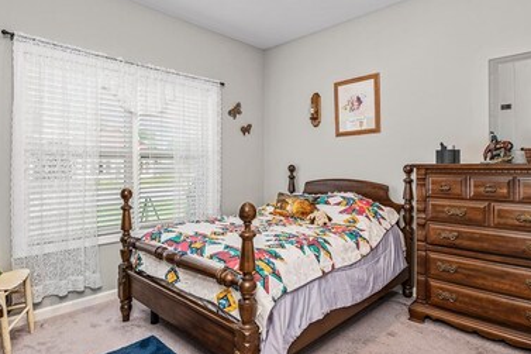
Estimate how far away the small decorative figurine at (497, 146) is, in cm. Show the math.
Endpoints: (492, 131), (492, 162)
Physical size ≈ 24.6 cm
Apparent size = 162 - 131 = 31 px
Focal length ≈ 350 px
Distance = focal length × physical size / apparent size = 350 × 24.6 / 31 = 277.7 cm
